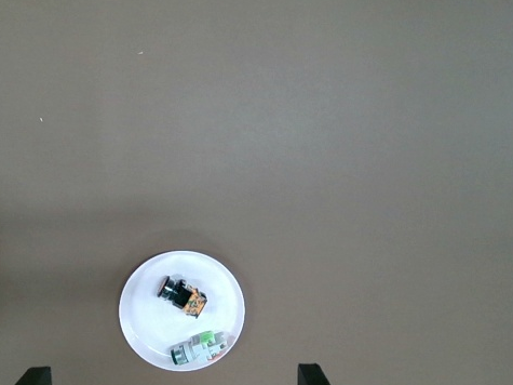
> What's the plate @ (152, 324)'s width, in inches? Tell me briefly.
Around 7.3 inches across.
